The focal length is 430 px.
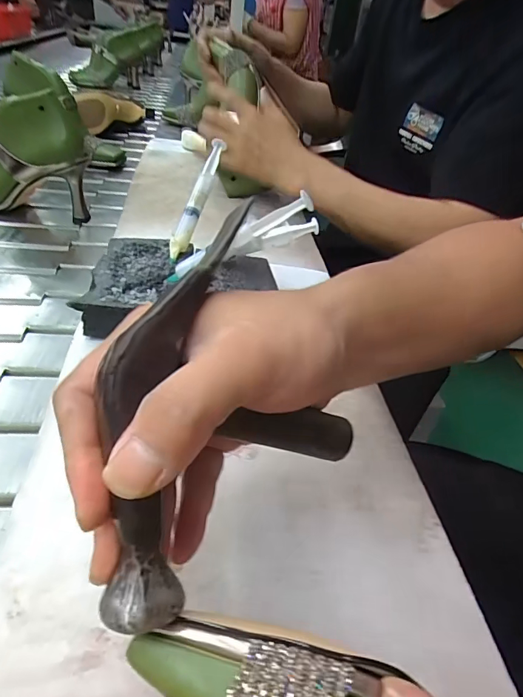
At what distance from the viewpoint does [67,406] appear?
15.7 cm

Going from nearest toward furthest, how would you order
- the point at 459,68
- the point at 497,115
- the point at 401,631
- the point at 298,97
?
the point at 401,631
the point at 497,115
the point at 459,68
the point at 298,97

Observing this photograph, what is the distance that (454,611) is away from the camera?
0.738 feet

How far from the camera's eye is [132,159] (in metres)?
0.881

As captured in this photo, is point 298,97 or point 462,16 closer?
point 462,16

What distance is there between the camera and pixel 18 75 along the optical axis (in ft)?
2.526

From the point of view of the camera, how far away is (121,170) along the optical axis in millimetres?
823

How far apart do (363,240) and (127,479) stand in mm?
580

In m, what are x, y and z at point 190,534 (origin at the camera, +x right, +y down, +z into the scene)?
(-0.032, 0.085, 0.194)

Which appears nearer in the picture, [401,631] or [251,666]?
[251,666]

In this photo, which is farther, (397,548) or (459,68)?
(459,68)

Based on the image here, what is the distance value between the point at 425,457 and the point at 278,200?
40.5 centimetres

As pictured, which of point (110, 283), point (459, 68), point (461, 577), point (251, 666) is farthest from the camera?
point (459, 68)

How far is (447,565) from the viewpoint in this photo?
245 mm

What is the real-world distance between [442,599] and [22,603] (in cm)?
21.2

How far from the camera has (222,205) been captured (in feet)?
2.002

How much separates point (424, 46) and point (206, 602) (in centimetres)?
75.3

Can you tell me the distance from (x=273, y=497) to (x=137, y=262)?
25.3cm

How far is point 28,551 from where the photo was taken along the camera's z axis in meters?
0.218

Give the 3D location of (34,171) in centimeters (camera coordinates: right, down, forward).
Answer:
(-30.0, -23.5, 56.7)

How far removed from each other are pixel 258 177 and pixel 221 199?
66mm

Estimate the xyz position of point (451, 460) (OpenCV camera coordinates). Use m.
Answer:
(0.194, 0.115, 0.438)

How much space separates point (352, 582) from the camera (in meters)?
0.231
